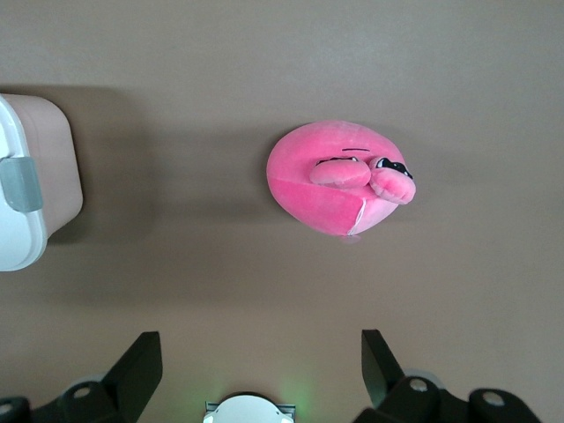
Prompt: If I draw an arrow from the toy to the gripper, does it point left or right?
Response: left

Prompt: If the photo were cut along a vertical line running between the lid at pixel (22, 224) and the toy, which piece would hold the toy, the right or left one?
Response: right

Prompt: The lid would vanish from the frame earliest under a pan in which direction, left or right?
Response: right

